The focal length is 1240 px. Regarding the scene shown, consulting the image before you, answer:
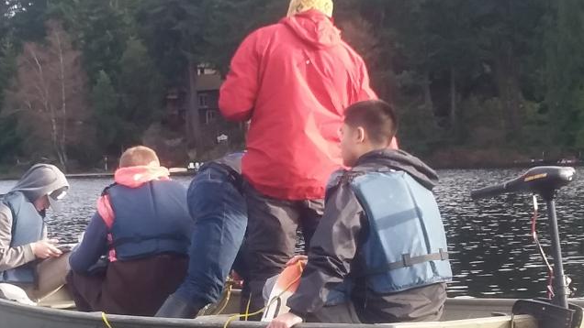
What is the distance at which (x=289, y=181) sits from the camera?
358 inches

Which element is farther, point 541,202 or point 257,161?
point 541,202

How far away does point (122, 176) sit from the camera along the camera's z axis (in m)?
10.4

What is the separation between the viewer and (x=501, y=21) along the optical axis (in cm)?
6659

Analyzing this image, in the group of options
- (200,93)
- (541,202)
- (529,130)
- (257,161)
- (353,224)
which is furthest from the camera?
(200,93)

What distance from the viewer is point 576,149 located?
61.6 metres

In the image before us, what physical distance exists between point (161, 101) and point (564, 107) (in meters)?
26.8

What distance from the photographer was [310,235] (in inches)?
377

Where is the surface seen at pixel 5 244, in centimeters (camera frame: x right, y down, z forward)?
(-279, 78, 1203)

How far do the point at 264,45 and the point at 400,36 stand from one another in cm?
5848

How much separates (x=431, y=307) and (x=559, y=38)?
56482mm

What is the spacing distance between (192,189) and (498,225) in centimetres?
1664

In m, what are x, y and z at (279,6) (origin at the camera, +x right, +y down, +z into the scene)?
(-0.67, -8.51, 67.15)

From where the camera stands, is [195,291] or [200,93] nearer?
[195,291]

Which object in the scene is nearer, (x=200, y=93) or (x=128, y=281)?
(x=128, y=281)

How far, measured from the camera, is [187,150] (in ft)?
241

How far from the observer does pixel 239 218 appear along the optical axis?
9.37 m

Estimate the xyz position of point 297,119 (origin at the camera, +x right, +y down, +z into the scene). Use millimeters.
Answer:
(44, -325, 9040)

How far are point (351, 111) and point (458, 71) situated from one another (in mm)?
60757

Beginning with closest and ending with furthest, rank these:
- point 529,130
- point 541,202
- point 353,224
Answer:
1. point 353,224
2. point 541,202
3. point 529,130

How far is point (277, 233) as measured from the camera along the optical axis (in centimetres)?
936

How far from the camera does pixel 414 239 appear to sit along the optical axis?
7.67m

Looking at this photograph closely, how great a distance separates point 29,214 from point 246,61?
3898 mm
